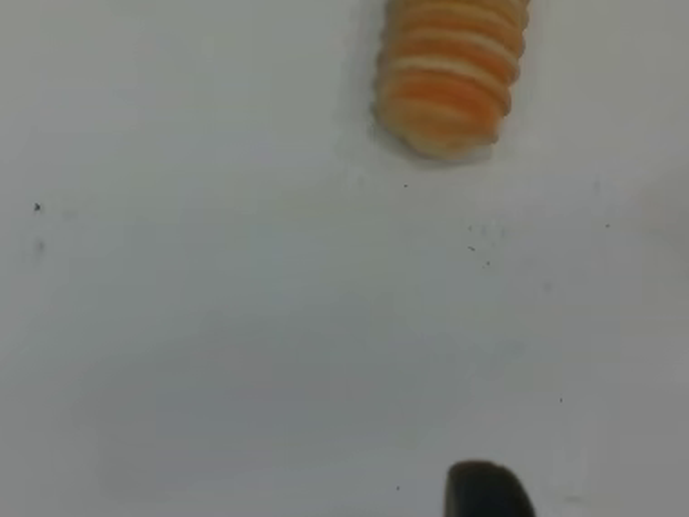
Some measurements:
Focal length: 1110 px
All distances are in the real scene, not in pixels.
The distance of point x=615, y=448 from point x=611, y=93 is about 17.0 centimeters.
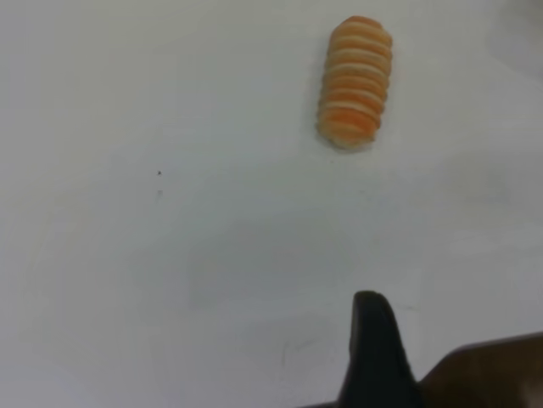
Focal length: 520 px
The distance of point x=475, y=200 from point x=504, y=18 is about 22.7 centimeters.
